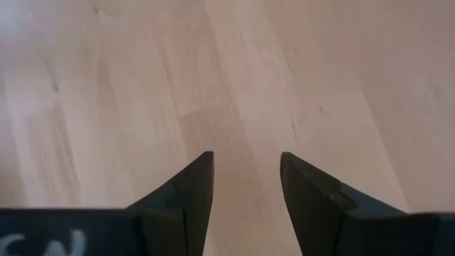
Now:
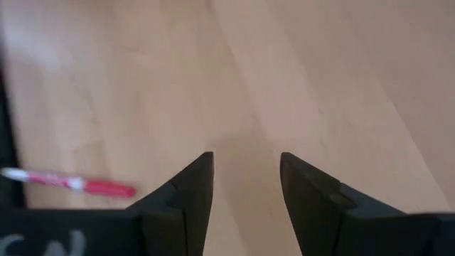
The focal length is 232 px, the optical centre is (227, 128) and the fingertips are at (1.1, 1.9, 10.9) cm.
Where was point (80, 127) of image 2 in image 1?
[37, 94]
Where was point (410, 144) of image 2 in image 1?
[377, 140]
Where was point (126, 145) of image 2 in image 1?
[88, 117]
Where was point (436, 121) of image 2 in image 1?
[402, 120]
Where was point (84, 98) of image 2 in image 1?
[44, 63]
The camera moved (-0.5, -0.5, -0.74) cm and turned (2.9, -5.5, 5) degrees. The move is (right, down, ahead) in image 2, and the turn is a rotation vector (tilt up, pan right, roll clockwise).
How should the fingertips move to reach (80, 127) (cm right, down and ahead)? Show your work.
Same point in image 1: (37, 94)
Lens distortion: small
Without the rotation = (37, 94) rotated by (-2.9, 5.5, -5) degrees = (71, 122)
Parallax in x = 71 - 80 = -9 px, too small to triangulate
Depth by eye ≈ 22.5 cm
Right of the camera ≈ -14.4 cm
Down from the camera ≈ 0.0 cm
From the fingertips = (right, down, depth) - fingertips = (-14.4, 0.0, 22.5) - (1.1, 1.9, 10.9) = (-15.5, -1.9, 11.6) cm
Between the fingers? no
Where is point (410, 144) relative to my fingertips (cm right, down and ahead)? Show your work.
Same point in image 1: (377, 140)
Lens distortion: small
Without the rotation = (377, 140) rotated by (-2.9, 5.5, -5) degrees = (412, 138)
Parallax in y = 138 - 144 = -6 px, too small to triangulate
Depth by eye ≈ 16.6 cm
Right of the camera ≈ 13.3 cm
Down from the camera ≈ 1.2 cm
From the fingertips = (right, down, depth) - fingertips = (13.3, 1.2, 16.6) - (1.1, 1.9, 10.9) = (12.2, -0.7, 5.7) cm
Between the fingers? no
